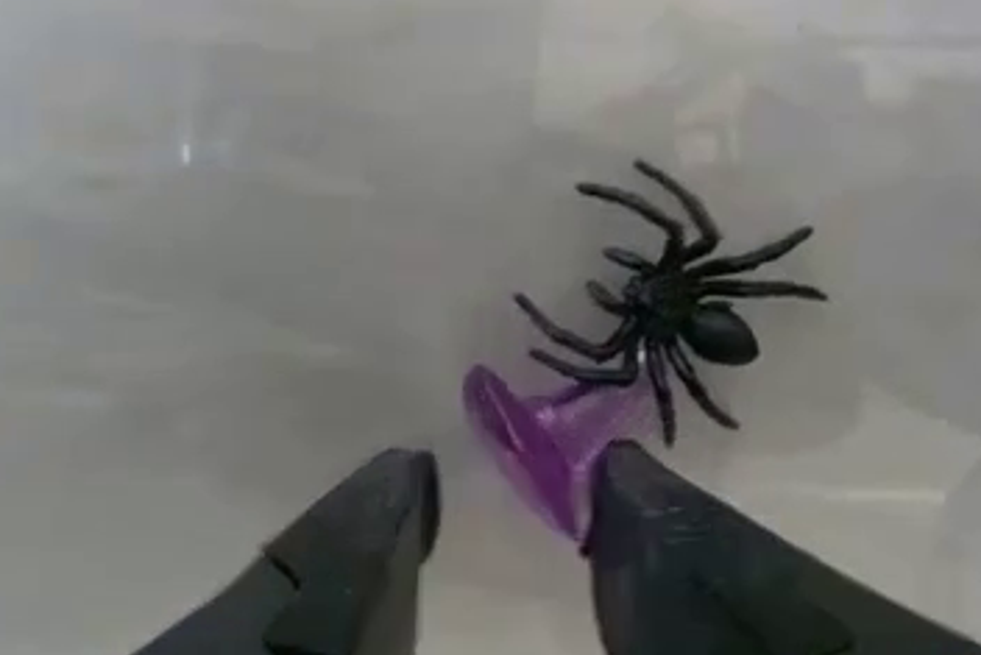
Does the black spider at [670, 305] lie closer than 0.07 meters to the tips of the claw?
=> Yes.
